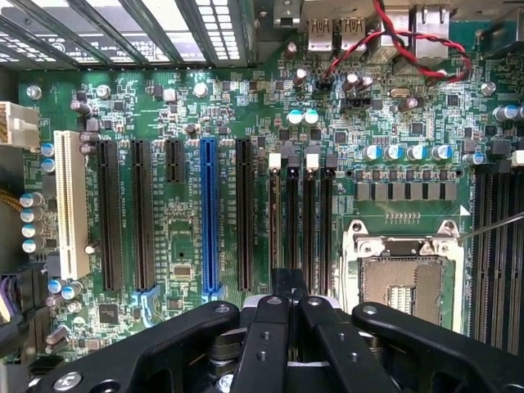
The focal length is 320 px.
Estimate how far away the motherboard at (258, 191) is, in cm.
19.5
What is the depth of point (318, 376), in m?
0.08
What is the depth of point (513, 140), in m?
0.19
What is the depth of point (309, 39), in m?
0.17
